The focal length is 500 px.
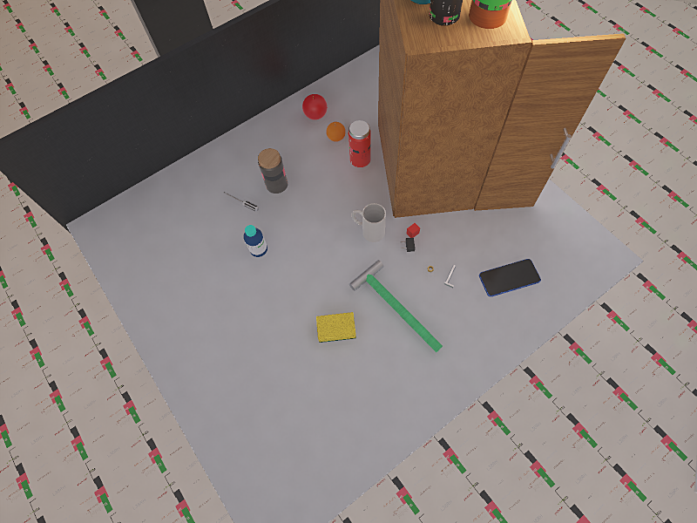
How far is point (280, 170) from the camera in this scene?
57.80 inches

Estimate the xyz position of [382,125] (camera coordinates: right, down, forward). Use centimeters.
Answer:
(10.5, -41.3, 151.4)

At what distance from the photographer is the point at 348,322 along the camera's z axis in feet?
4.375

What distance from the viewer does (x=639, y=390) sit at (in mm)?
1970

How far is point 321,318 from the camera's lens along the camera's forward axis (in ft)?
4.403

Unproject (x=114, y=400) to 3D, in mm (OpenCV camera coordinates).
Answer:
(-960, 570, 2038)

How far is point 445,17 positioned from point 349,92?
796 mm

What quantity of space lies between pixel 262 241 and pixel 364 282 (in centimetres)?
31.3

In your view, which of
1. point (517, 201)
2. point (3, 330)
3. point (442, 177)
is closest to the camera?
point (442, 177)

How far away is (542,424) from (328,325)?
1105 mm

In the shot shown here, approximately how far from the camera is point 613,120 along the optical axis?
8.382ft

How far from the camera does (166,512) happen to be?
185.0cm

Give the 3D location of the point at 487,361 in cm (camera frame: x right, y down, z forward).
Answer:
(36.5, 26.2, 130.5)

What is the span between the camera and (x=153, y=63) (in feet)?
4.374

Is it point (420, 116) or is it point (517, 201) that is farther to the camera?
point (517, 201)

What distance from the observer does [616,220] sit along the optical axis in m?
2.304

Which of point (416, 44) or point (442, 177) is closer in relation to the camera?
point (416, 44)

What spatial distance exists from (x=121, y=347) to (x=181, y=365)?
96.4 centimetres

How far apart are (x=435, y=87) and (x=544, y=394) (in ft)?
4.685

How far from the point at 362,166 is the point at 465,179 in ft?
1.188

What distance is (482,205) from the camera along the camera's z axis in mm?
1475

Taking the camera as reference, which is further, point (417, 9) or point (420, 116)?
point (420, 116)

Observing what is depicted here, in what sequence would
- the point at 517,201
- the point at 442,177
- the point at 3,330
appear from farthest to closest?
the point at 3,330
the point at 517,201
the point at 442,177
